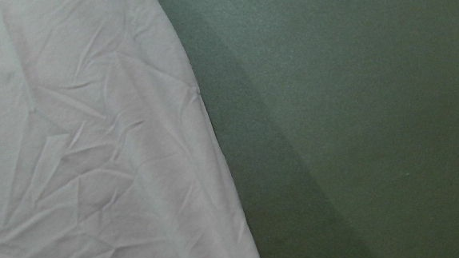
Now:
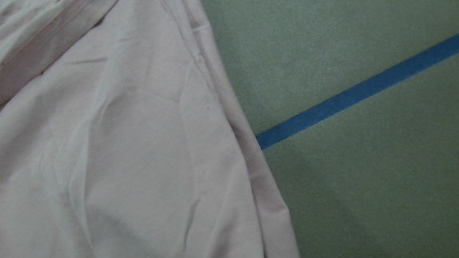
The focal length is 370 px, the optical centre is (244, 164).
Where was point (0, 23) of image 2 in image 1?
out of view
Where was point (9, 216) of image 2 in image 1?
out of view
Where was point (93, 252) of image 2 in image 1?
out of view
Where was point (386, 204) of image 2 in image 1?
out of view
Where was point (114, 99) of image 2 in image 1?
out of view
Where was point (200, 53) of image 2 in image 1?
out of view
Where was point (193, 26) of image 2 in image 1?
out of view
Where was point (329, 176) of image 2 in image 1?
out of view
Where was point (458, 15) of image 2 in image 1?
out of view
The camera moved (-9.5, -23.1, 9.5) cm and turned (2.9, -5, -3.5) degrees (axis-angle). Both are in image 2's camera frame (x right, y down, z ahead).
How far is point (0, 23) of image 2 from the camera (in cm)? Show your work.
In image 1: out of view, so can't triangulate
Estimated depth ~ 29.1 cm
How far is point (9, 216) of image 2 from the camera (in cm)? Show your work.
In image 1: out of view, so can't triangulate
Estimated depth ~ 23.8 cm
